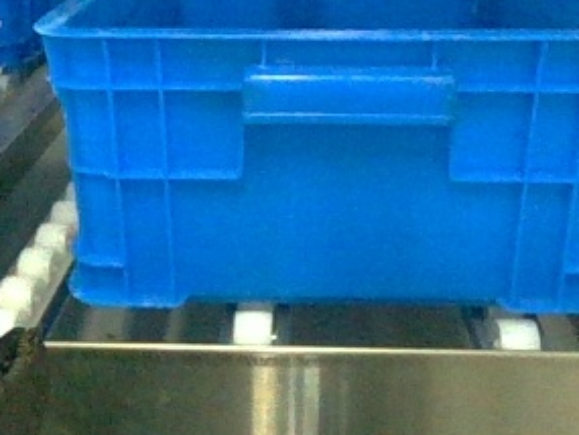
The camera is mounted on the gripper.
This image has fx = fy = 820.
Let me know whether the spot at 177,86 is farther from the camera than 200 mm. yep
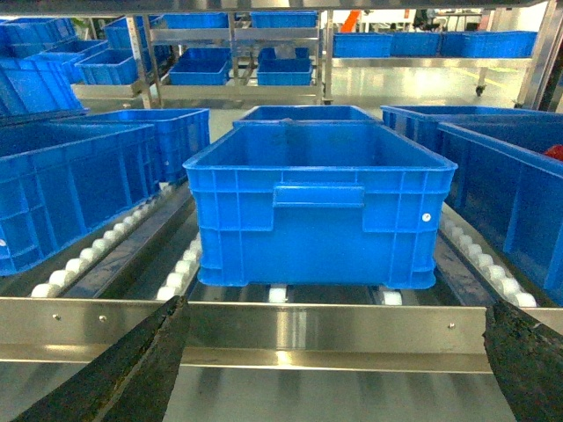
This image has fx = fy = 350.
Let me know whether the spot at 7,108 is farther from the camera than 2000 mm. nope
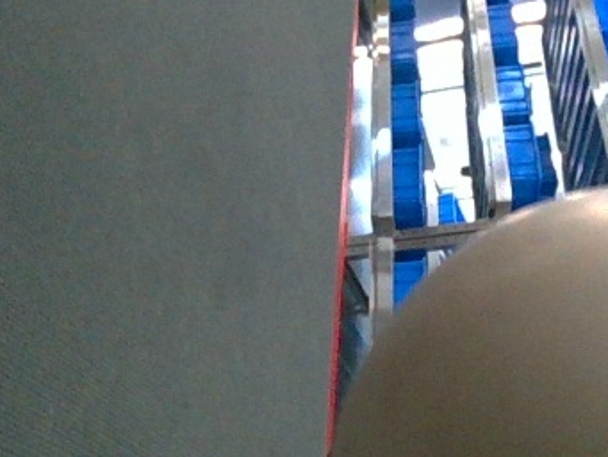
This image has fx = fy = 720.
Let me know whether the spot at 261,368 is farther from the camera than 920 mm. nope
